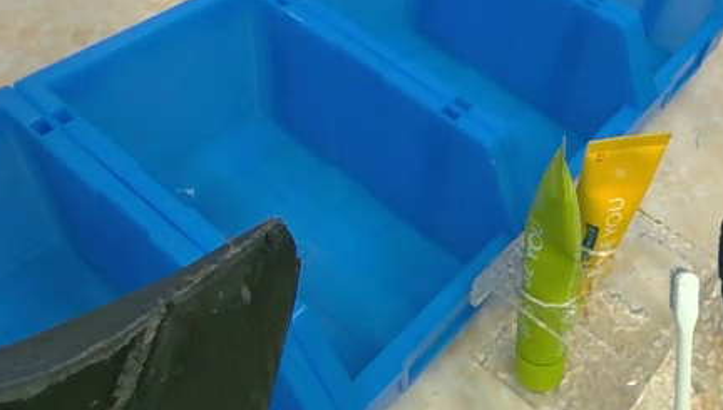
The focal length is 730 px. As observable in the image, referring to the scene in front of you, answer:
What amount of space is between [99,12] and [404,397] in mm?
400

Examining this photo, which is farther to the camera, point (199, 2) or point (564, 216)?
point (199, 2)

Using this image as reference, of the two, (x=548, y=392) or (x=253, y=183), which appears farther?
(x=253, y=183)

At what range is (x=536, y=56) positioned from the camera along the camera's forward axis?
1.719ft

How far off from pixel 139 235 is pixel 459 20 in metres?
0.31

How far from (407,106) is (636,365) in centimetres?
20.9

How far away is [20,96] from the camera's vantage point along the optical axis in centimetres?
39.9

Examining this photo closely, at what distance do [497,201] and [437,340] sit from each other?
83 mm

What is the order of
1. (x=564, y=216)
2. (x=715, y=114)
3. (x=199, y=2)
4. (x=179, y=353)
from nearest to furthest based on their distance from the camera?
1. (x=179, y=353)
2. (x=564, y=216)
3. (x=199, y=2)
4. (x=715, y=114)

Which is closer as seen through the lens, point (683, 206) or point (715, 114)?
point (683, 206)

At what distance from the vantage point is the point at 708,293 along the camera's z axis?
456 millimetres

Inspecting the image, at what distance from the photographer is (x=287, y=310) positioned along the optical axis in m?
0.15

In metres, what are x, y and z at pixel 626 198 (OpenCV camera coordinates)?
(0.138, -0.003, 0.361)

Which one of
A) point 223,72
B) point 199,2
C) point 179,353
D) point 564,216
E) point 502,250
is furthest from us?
point 223,72

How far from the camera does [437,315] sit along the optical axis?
0.39 m

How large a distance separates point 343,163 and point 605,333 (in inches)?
8.09

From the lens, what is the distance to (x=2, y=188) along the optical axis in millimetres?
421

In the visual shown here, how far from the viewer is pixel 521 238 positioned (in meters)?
0.39

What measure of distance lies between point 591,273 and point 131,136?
0.28 meters

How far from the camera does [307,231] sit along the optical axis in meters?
0.48

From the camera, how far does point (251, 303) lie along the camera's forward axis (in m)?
0.13

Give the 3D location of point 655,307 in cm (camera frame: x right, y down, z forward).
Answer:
(19.0, 6.8, 45.1)

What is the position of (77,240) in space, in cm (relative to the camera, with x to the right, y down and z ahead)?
(-15.7, 1.8, 45.1)
